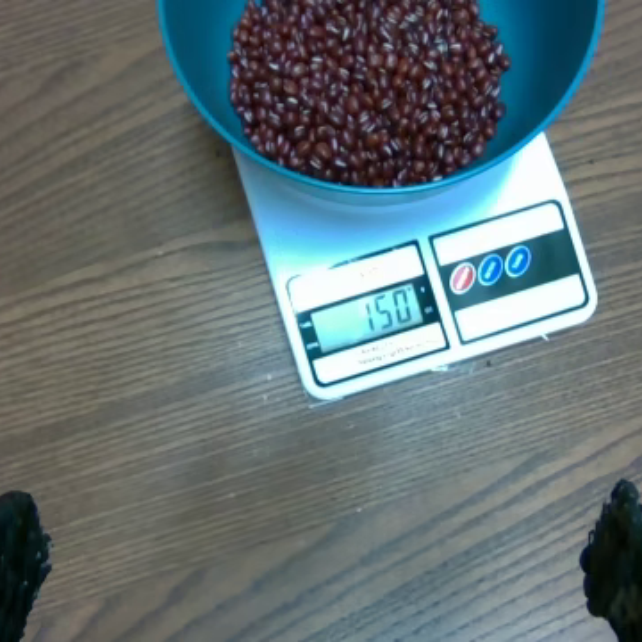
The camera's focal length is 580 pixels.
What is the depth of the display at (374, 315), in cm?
27.9
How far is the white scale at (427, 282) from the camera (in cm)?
28.7
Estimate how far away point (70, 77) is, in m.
0.320
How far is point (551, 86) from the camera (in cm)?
22.4
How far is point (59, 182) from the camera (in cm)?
31.2
